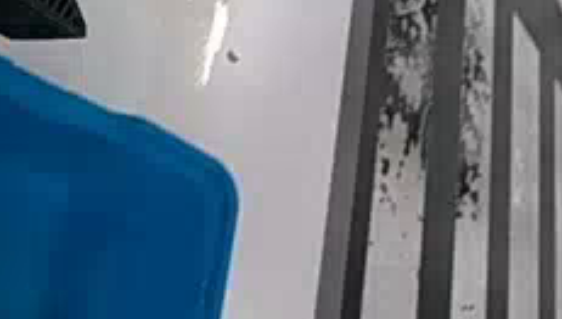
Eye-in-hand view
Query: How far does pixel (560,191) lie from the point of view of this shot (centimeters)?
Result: approximately 390.5 cm
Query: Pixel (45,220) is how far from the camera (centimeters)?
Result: approximately 28.5 cm
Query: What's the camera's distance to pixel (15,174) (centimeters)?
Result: approximately 27.6 cm
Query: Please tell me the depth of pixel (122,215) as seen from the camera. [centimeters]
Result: approximately 30.4 cm
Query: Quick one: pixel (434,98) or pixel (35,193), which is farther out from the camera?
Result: pixel (434,98)
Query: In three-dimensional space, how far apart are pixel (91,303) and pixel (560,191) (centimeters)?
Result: approximately 422.3 cm
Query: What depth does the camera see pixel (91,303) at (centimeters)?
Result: approximately 29.4 cm
